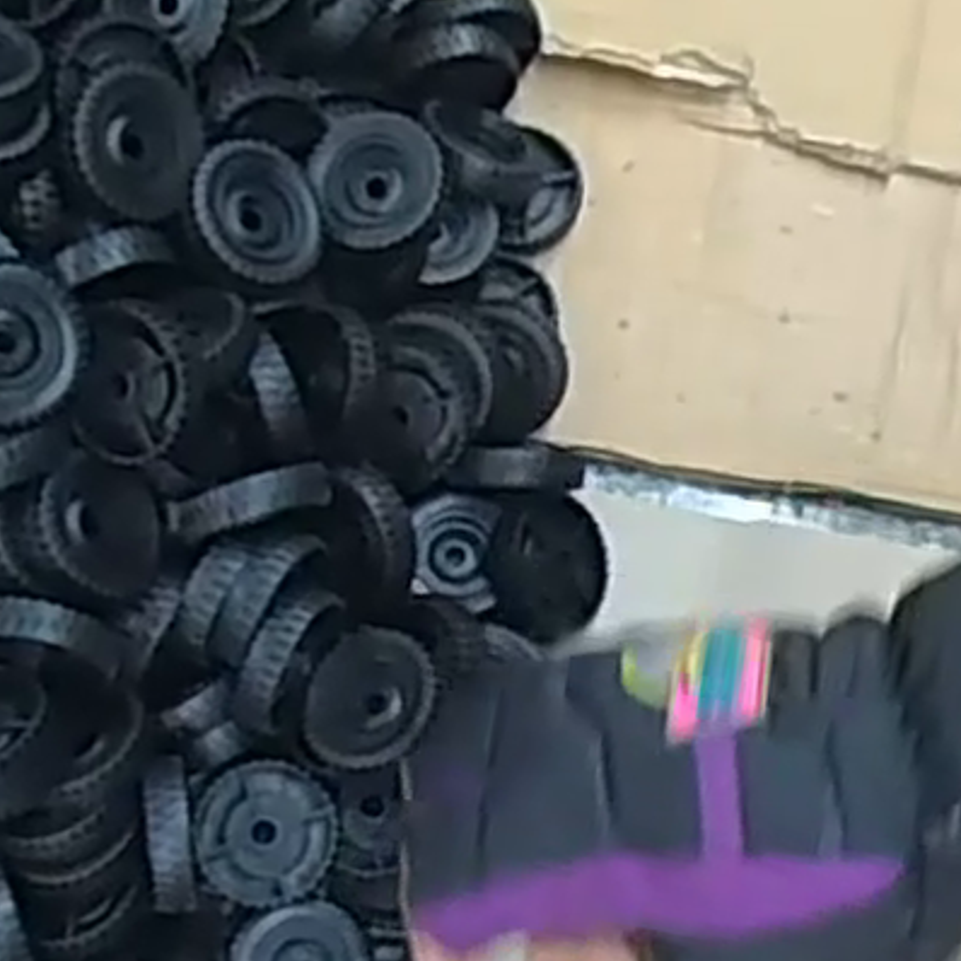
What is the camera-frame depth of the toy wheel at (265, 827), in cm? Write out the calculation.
Edge pixels: (263, 761), (263, 910)
Actual size across the line of sight ≈ 4.6 cm
Size in pixels = 910 − 761 = 149 px
Focal length ≈ 1680 px
Distance from the camera = focal length × actual size ÷ size in pixels = 1680 × 4.6 ÷ 149 = 51.9 cm
